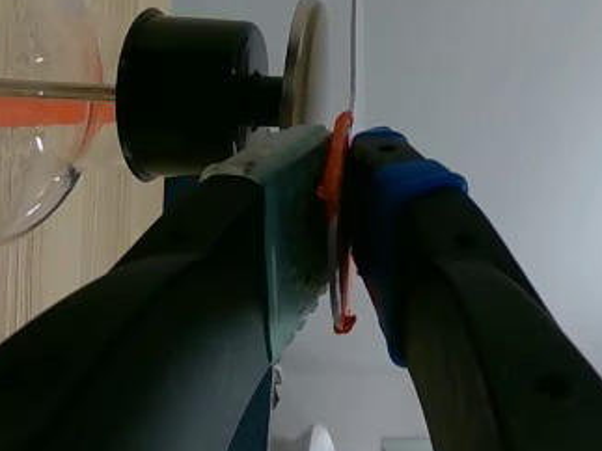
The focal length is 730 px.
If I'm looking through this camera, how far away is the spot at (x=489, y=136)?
60.3 in from the camera.
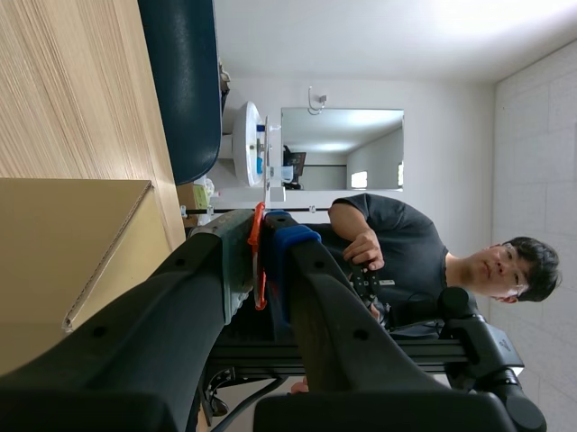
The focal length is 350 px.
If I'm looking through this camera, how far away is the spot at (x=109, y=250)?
6.1 in from the camera.
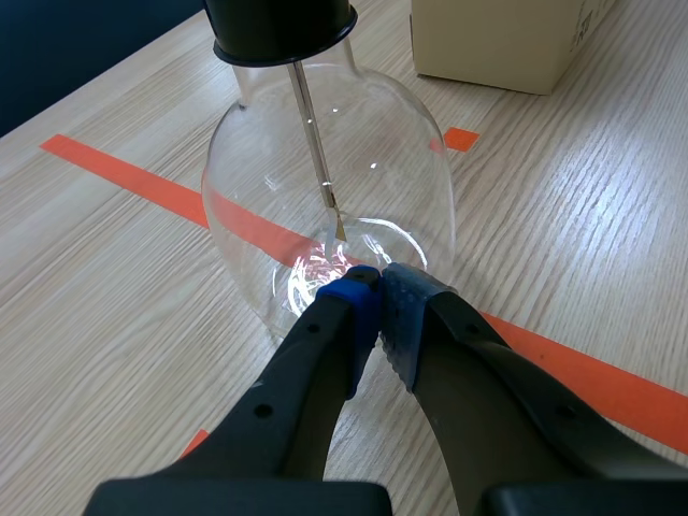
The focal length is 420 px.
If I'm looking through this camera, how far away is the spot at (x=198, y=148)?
11.8 in from the camera.
